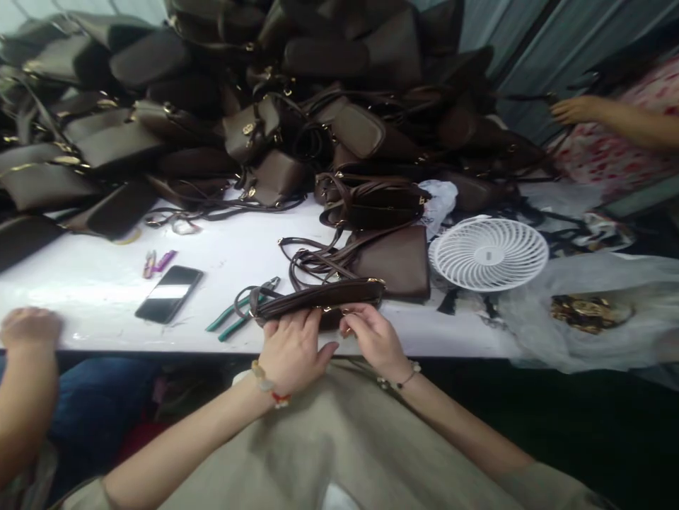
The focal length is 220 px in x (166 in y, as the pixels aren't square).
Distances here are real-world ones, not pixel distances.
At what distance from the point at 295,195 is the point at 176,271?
1.316 ft

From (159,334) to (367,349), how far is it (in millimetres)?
421

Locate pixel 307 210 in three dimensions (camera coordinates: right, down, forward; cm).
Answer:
(-9.4, -16.8, 62.7)

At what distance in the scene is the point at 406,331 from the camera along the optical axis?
458 mm

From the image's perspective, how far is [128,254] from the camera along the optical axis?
50.1 centimetres

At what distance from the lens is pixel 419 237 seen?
0.49 m

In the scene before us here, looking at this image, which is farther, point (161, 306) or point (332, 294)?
point (161, 306)

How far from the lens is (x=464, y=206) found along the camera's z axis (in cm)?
58.0

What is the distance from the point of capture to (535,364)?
43.8cm

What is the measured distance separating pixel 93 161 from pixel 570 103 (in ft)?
3.93

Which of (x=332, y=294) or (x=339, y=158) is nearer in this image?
(x=332, y=294)

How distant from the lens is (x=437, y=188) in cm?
57.1

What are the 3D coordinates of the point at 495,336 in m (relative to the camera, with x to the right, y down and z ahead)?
(0.292, 0.206, 0.471)

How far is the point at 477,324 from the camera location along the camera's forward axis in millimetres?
484

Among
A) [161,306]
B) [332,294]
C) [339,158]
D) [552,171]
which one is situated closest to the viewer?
[332,294]

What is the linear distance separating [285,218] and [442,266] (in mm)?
412

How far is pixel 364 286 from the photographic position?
1.134ft

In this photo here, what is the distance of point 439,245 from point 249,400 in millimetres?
404

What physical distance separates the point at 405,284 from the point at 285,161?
1.544ft

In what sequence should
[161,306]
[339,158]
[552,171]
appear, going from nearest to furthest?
[161,306] → [339,158] → [552,171]

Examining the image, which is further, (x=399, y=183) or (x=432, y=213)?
(x=432, y=213)

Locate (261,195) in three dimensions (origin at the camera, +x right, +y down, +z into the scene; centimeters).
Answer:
(-22.3, -22.5, 61.1)

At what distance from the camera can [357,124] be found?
49.8cm
